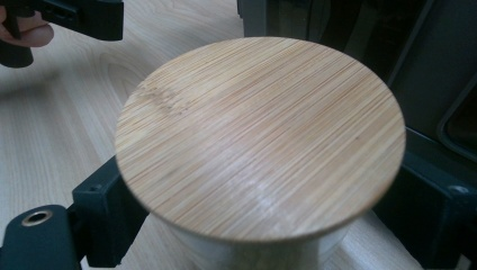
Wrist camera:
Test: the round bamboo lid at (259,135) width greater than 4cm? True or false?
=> true
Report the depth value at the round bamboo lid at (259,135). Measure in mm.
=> approx. 62mm
